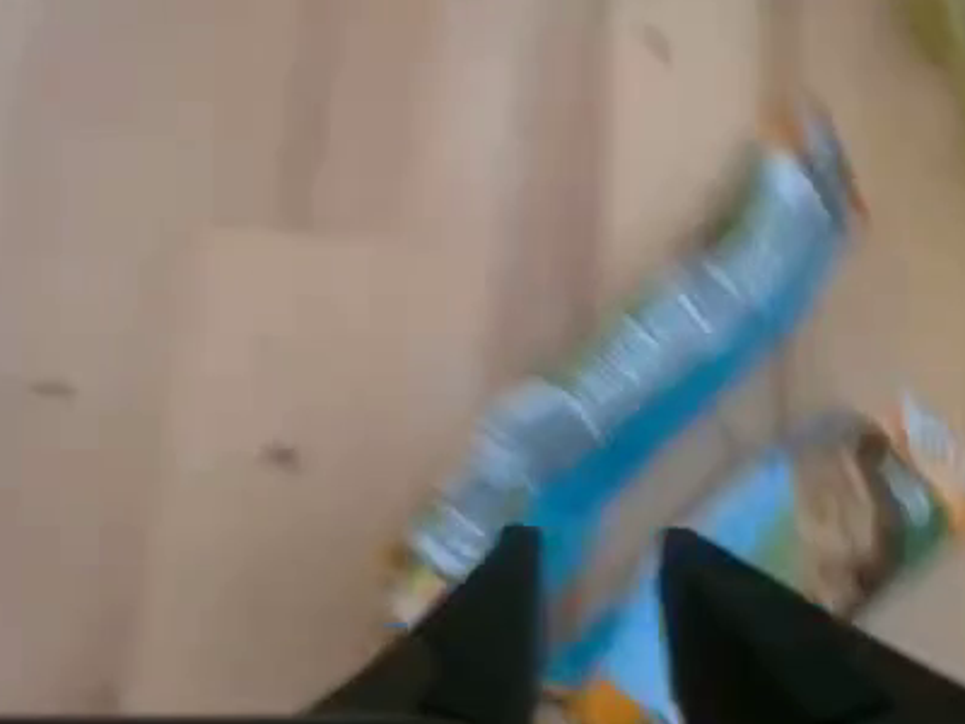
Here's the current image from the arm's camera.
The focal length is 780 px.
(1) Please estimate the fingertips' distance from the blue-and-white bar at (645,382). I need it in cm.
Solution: 7.0 centimeters
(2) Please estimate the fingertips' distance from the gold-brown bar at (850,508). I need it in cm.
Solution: 10.3 centimeters
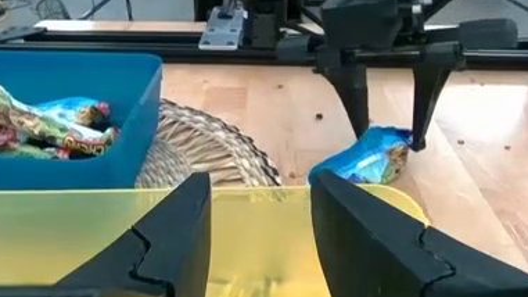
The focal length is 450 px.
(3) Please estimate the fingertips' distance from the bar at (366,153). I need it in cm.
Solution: 24.9 centimeters
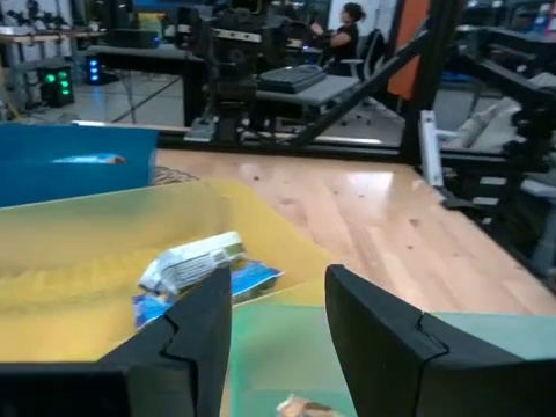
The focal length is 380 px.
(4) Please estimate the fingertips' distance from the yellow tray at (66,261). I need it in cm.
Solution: 31.4 centimeters
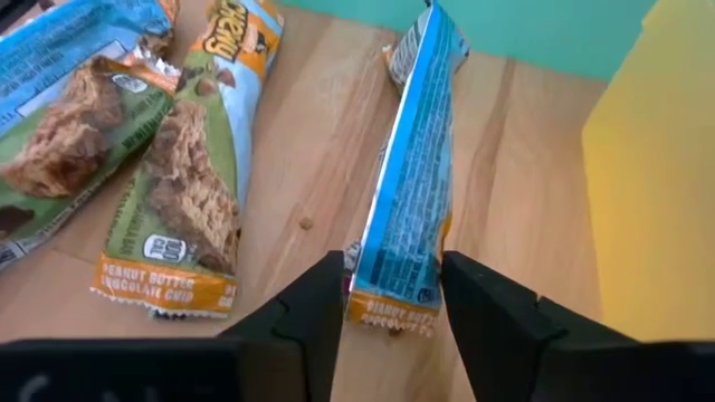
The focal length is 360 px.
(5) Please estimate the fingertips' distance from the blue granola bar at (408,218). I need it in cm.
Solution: 1.4 centimeters
